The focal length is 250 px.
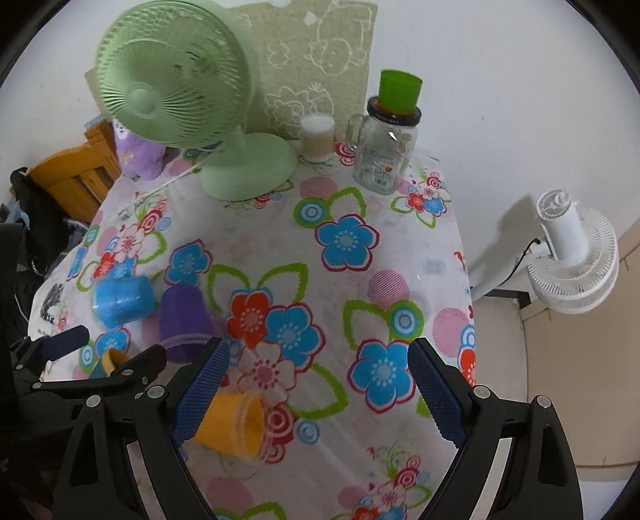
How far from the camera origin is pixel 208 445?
0.590 feet

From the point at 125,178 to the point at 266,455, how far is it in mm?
609

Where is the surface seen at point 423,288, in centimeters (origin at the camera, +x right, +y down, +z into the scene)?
(13.6, 1.9, 29.7)

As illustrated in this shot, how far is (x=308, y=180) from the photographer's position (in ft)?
1.24

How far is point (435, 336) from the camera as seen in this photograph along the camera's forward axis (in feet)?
0.89

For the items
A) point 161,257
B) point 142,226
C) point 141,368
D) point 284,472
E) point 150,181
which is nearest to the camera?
point 141,368

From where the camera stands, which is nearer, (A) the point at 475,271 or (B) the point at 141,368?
(B) the point at 141,368

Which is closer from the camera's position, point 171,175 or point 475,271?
point 171,175

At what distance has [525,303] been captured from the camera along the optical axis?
3.198ft

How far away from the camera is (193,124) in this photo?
201mm

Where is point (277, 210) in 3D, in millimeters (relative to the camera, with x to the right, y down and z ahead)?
(-60, -93, 351)

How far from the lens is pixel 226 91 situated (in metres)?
0.17

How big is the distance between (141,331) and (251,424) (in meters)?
0.20

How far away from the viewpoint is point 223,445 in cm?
16.7

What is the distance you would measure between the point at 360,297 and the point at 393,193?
0.625ft

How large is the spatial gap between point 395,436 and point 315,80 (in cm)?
52.2

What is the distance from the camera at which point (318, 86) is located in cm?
33.1
